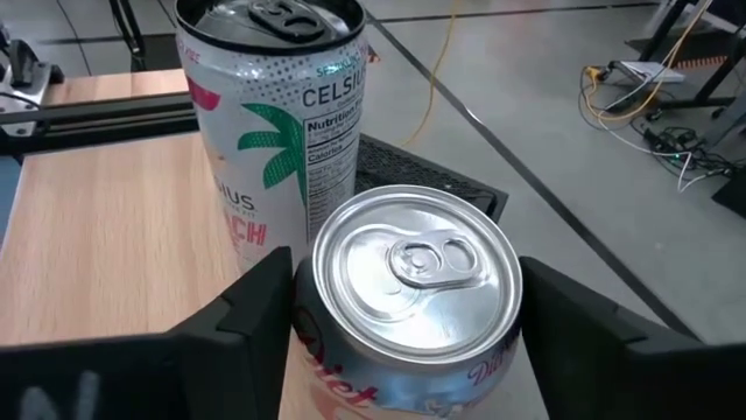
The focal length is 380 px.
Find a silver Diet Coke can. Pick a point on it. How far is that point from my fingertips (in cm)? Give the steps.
Where the fingertips would meet: pixel (414, 278), depth ≈ 10.9 cm
Silver Diet Coke can: pixel (407, 291), depth ≈ 9.3 cm
Ahead = object depth - fingertip depth = 9.3 - 10.9 = -1.6 cm
Right of the fingertips ≈ -0.3 cm
Down from the fingertips ≈ 0.0 cm
Straight-line distance = sqrt(ahead^2 + right^2 + down^2) = sqrt((-1.6)^2 + (-0.3)^2 + 0.0^2) = 1.6 cm
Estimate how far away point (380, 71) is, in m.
2.47
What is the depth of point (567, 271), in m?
1.51
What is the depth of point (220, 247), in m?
0.24
